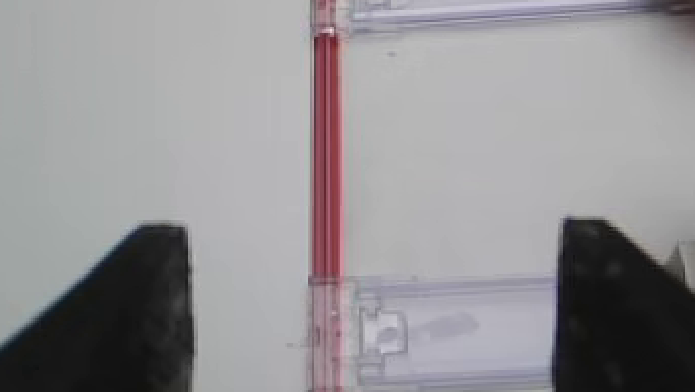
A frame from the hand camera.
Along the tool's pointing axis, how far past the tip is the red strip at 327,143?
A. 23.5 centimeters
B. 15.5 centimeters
A
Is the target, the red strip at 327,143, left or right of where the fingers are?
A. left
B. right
A
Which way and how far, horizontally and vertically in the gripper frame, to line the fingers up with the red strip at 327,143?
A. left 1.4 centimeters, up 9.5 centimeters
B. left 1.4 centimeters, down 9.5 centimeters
B
